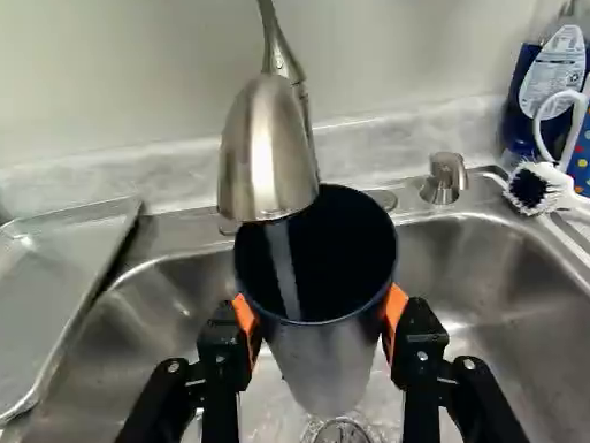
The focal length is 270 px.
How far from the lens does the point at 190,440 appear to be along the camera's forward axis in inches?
15.23

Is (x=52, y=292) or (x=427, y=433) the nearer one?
(x=427, y=433)

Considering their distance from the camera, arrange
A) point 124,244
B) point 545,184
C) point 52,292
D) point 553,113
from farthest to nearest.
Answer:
point 124,244
point 52,292
point 553,113
point 545,184

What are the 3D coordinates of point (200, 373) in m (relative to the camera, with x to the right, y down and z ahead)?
(-0.041, 0.067, 0.121)

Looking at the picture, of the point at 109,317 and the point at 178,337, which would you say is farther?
the point at 178,337

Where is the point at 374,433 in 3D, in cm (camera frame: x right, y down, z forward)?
(11.0, 29.6, 35.9)

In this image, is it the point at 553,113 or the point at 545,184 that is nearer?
the point at 545,184

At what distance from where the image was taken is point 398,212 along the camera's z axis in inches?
14.80

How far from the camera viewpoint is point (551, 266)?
28.0 cm

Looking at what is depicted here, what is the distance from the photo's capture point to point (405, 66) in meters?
0.389

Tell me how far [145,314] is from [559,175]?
1.809ft

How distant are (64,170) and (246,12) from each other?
13.85 inches

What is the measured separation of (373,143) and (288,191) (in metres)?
0.341

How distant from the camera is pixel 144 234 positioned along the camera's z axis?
435mm

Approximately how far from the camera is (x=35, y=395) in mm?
237

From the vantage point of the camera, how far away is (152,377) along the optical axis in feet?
0.385

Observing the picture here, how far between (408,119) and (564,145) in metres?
0.205

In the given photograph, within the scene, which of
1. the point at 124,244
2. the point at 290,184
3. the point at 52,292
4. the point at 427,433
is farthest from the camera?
the point at 124,244

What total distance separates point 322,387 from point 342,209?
91 mm

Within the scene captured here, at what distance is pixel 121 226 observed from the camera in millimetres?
449

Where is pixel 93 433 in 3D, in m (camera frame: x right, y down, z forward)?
(-0.216, 0.228, 0.297)

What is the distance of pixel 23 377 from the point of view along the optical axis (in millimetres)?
269

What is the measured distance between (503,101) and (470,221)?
0.663 ft
